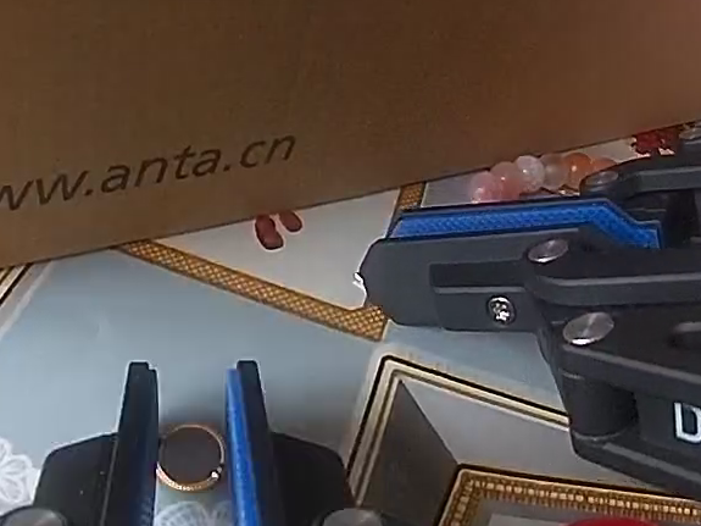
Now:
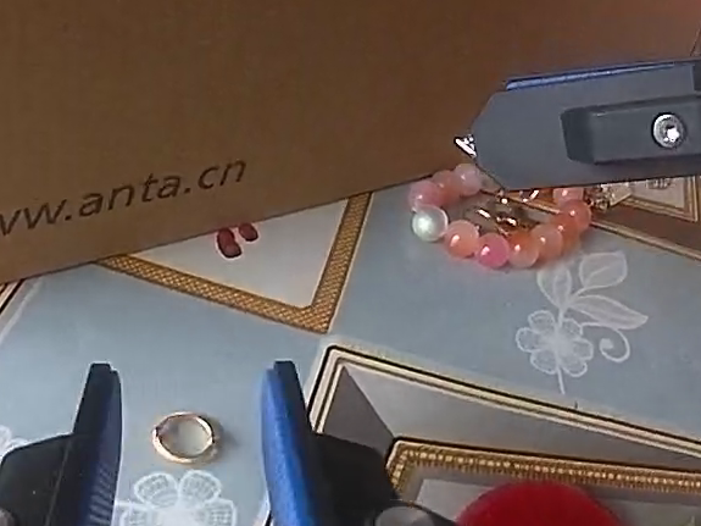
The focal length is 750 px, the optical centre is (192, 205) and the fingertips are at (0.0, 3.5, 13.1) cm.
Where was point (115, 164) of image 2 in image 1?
[147, 130]
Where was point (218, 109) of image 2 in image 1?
[271, 72]
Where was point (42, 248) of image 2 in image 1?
[54, 227]
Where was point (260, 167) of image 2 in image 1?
[310, 146]
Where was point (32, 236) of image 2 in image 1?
[44, 212]
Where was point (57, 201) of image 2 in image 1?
[77, 172]
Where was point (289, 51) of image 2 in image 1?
[357, 10]
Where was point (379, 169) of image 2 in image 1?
[438, 156]
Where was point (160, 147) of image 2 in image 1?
[201, 113]
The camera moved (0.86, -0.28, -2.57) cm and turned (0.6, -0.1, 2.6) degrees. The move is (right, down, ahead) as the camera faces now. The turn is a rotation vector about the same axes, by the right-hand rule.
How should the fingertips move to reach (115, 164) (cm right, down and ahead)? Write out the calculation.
In image 1: (147, 130)
Lens distortion: small
With the camera's turn undone = (147, 130) rotated by (-0.6, 0.1, -2.6) degrees = (145, 140)
Parallax in x = 145 - 115 = 30 px
Pixels from centre = 145 - 192 = -47 px
Depth = (focal length * move right - pixels from centre * move ahead) / parallax = (750 * 0.86 - (-47) * (-2.57)) / 30 = (645 - 120.79) / 30 = 524.21 / 30 = 17.5 cm
Right of the camera = (x - centre x) * depth / focal length = (115 - 192) * 17.5 / 750 = -1.8 cm
Down from the camera = (y - centre y) * depth / focal length = (164 - 205) * 17.5 / 750 = -1.0 cm
Offset = (right, down, depth) - fingertips = (-1.8, -1.0, 17.5) - (0.0, 3.5, 13.1) = (-1.8, -4.5, 4.4) cm
Would the fingertips close on that exact spot? no
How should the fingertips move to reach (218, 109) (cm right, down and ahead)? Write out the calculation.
In image 1: (271, 72)
Lens distortion: small
With the camera's turn undone = (271, 72) rotated by (-0.6, 0.1, -2.6) degrees = (266, 77)
Parallax in x = 266 - 218 = 48 px
Pixels from centre = 266 - 192 = 74 px
Depth = (focal length * move right - pixels from centre * move ahead) / parallax = (750 * 0.86 - 74 * (-2.57)) / 48 = (645 - (-190.18)) / 48 = 835.18 / 48 = 17.4 cm
Right of the camera = (x - centre x) * depth / focal length = (218 - 192) * 17.4 / 750 = 0.6 cm
Down from the camera = (y - centre y) * depth / focal length = (109 - 205) * 17.4 / 750 = -2.2 cm
Offset = (right, down, depth) - fingertips = (0.6, -2.2, 17.4) - (0.0, 3.5, 13.1) = (0.6, -5.7, 4.3) cm
Would the fingertips close on that exact spot? no
